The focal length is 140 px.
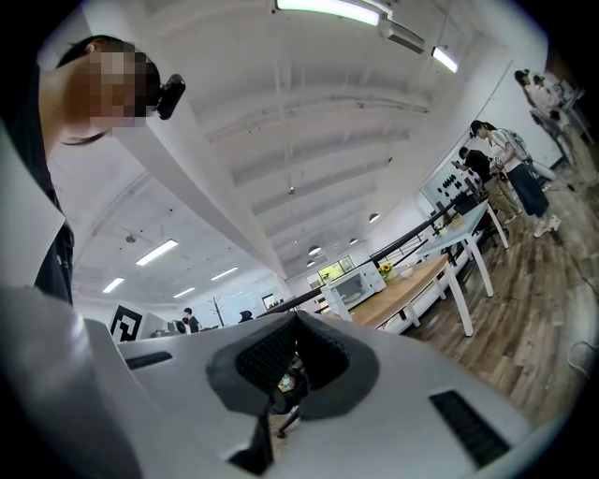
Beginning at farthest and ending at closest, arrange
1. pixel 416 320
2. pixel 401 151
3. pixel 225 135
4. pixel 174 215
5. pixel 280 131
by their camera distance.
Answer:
pixel 401 151, pixel 174 215, pixel 280 131, pixel 225 135, pixel 416 320

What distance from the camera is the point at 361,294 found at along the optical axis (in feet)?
3.472

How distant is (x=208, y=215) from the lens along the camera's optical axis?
1.328 meters

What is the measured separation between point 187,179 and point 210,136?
1.323 m

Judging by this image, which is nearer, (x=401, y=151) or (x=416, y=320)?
(x=416, y=320)

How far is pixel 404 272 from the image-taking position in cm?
91.1

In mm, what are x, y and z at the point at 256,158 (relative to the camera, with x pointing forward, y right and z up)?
(2518, -823, 1678)

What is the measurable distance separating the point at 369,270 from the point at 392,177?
5790 mm

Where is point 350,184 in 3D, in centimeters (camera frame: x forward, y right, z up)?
(499.3, 200.6, 220.9)

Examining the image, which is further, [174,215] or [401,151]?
[401,151]

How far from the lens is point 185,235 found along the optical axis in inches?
128.59

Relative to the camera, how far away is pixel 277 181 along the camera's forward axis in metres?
3.417

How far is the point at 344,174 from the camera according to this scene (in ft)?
14.136

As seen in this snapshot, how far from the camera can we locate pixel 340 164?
3.791 meters

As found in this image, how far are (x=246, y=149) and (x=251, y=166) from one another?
1.338 ft

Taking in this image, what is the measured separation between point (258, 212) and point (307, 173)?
1812mm

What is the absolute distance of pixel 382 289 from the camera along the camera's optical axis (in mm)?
1016
